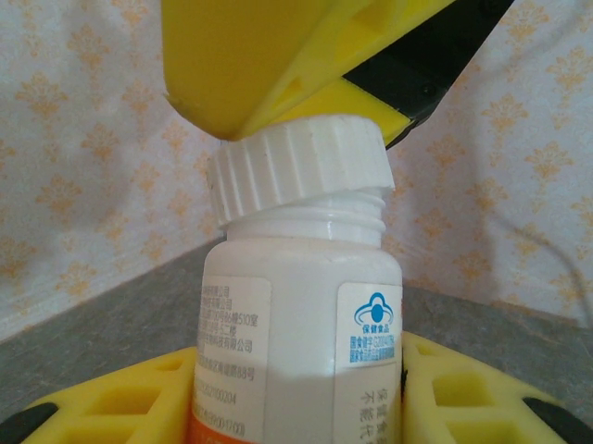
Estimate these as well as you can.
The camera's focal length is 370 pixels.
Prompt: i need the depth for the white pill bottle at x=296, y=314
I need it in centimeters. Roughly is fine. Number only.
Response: 7

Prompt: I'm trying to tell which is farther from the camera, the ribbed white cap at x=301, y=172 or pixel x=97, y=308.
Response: pixel x=97, y=308

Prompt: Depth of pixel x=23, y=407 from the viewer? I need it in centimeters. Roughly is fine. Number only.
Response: 35

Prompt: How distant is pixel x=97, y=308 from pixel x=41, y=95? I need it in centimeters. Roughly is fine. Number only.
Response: 29

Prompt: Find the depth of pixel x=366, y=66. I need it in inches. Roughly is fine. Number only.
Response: 5

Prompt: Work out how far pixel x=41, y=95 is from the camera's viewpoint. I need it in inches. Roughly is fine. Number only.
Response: 17

